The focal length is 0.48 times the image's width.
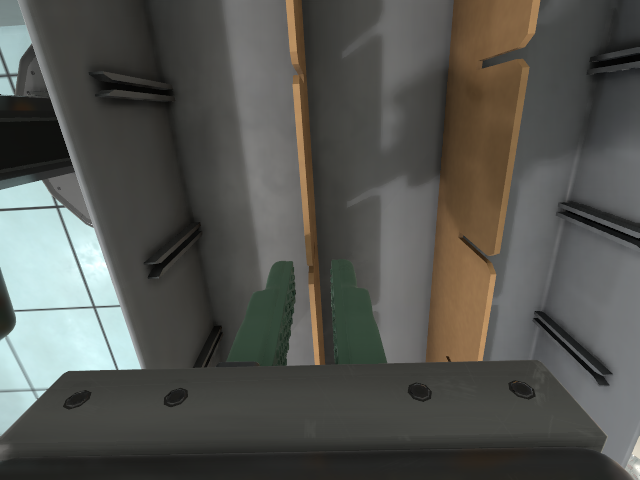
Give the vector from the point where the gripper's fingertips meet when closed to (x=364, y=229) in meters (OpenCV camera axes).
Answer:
(0.040, -0.028, 0.100)

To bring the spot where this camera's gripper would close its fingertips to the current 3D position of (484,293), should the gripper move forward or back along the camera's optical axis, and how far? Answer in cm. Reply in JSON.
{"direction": "forward", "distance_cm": 2.2}

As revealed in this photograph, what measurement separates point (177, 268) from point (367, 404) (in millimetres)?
204

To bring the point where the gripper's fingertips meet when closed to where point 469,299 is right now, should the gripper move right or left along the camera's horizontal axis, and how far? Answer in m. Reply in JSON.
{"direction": "right", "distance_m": 0.099}

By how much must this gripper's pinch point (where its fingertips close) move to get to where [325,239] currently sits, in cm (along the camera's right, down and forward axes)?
(0.8, -1.9, 10.3)

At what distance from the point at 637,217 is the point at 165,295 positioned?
0.991 ft

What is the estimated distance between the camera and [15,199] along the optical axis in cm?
108.3

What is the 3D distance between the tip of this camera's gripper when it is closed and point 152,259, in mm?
103

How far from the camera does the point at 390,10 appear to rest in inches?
8.16

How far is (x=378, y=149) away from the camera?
0.24m

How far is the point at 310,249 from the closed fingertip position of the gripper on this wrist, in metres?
0.02

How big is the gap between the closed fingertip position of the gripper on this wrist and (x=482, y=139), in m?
0.12

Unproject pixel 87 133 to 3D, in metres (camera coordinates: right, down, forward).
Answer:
(-0.109, -0.050, 0.151)

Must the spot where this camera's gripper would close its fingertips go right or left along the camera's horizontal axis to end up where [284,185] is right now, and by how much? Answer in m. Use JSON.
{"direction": "left", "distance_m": 0.024}

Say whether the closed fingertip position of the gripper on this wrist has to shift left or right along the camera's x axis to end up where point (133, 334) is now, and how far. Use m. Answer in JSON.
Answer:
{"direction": "left", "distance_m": 0.101}

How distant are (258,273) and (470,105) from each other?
0.20m

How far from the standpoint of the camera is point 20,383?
138.2cm

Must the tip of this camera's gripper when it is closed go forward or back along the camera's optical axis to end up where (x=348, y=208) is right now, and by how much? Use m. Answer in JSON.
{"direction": "forward", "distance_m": 0.093}

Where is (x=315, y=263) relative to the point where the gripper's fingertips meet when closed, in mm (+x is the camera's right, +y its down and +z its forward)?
(1, -3, 50)

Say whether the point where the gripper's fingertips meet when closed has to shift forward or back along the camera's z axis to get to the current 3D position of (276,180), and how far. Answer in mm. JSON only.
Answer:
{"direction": "forward", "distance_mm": 85}
